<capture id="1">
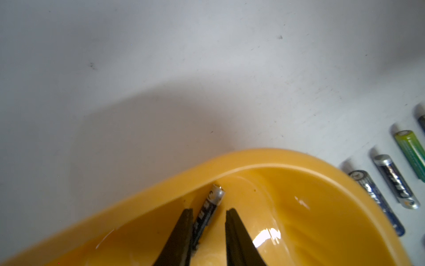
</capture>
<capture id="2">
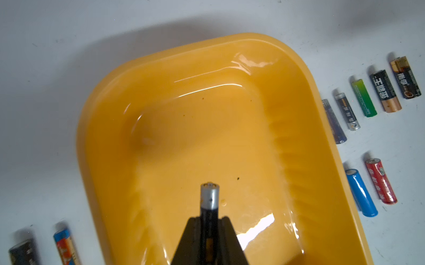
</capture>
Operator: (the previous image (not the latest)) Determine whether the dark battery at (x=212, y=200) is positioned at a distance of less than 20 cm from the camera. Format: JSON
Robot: {"value": true}
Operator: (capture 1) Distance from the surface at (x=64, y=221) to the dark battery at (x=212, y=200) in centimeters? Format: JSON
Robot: {"value_cm": 9.8}
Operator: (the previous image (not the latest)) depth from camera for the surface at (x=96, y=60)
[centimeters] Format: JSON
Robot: {"value_cm": 10.7}
